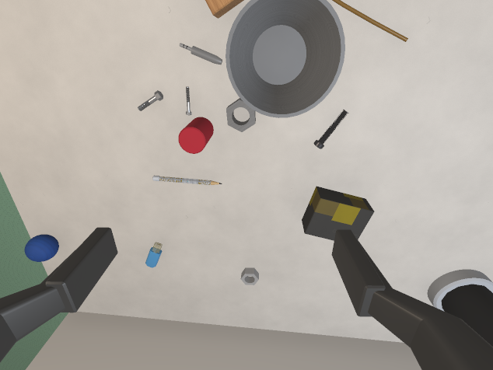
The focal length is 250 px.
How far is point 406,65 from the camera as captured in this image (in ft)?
0.882

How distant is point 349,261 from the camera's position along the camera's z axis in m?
0.079

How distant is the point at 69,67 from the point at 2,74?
0.286 ft

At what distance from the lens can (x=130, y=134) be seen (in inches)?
12.87

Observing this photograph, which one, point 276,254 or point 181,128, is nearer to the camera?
point 181,128

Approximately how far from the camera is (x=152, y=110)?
310 millimetres

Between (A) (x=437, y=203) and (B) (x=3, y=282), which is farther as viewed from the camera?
(B) (x=3, y=282)

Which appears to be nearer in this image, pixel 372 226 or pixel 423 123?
pixel 423 123

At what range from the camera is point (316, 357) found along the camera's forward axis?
487 mm

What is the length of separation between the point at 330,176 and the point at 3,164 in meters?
0.459

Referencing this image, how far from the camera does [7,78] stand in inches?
12.01

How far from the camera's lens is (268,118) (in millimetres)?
305

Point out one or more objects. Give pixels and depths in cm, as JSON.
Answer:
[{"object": "plug", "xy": [203, 53], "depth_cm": 27.0}, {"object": "nut", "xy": [234, 121], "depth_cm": 29.8}, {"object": "pencil", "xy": [185, 180], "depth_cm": 34.5}, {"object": "bolt", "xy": [188, 102], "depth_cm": 29.8}, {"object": "cylinder", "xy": [196, 136], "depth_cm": 27.1}, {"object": "cup", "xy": [284, 54], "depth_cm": 26.9}]

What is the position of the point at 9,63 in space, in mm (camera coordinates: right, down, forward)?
(-278, -143, 296)

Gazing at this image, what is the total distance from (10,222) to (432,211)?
1.894m

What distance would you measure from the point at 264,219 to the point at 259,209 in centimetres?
2.0

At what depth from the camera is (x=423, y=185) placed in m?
0.331

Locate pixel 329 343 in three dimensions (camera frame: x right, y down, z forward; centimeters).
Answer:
(16.6, 32.0, 51.1)
